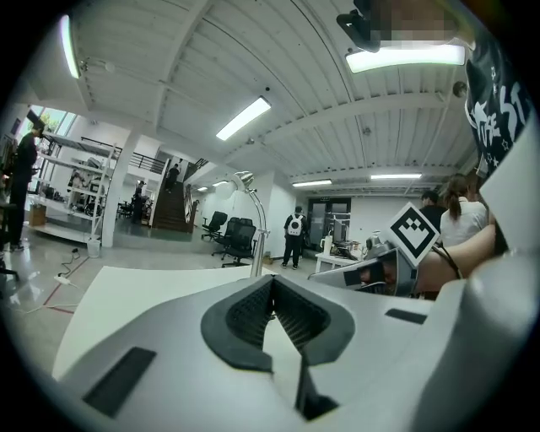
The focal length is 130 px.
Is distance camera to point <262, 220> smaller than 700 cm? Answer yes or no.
Yes
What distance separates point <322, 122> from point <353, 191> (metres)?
My estimate is 3.207 m.
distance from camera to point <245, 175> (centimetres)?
Close to 37.5 cm.
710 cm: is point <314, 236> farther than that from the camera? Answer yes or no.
No
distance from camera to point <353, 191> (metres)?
Close to 3.960 m.
